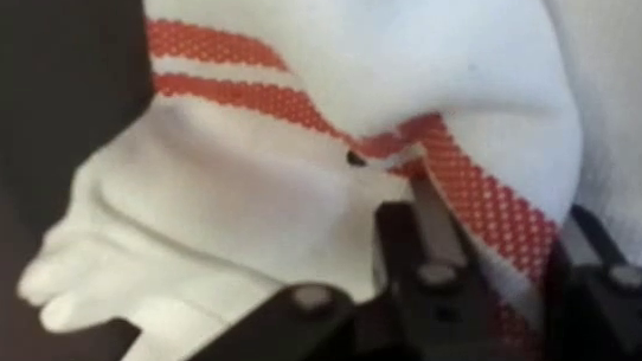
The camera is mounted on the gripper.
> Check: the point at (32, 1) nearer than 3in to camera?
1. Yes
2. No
2
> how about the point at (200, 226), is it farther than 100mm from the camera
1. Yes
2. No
1
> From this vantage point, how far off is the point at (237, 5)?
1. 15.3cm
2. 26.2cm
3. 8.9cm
1
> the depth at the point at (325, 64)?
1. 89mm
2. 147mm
2
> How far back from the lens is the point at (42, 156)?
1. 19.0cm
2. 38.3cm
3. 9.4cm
1
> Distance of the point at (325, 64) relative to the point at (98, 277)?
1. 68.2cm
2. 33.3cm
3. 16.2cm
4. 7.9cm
4
